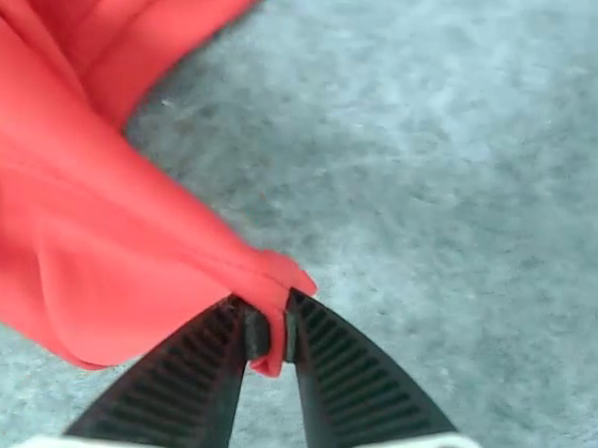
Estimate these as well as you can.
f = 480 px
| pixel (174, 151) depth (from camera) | 16.9 cm. |
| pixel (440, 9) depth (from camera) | 15.2 cm. |
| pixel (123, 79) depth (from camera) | 14.7 cm. |
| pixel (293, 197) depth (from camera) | 17.6 cm. |
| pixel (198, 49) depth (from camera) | 15.6 cm. |
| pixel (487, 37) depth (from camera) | 15.5 cm. |
